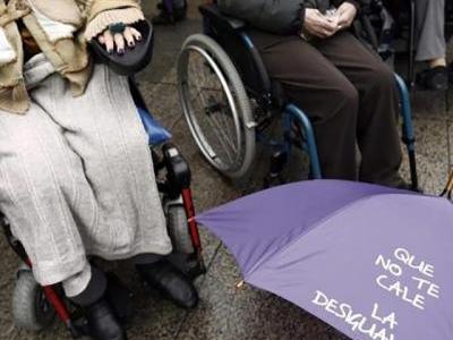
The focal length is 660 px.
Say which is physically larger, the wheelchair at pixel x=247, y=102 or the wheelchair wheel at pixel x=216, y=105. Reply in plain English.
It'd be the wheelchair.

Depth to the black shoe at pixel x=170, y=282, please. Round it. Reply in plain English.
I'd estimate 7 feet.

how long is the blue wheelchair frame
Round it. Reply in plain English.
around 3 feet

